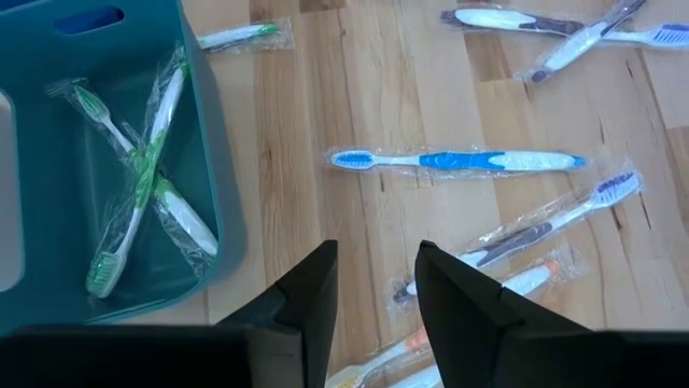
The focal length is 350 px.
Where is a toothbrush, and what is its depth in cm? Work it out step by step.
Pixel: (357, 160)
Edge pixels: (331, 160), (586, 162)
Size in the image = √((586 − 331)² + (162 − 160)²) = 255 px
Physical size ≈ 18.6 cm
Depth = focal length × physical size / size in the image = 350 × 18.6 / 255 = 25.5 cm
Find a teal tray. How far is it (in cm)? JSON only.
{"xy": [70, 174], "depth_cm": 26.8}
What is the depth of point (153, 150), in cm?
25.8
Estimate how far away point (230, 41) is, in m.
0.290
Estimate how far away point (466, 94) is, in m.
0.272
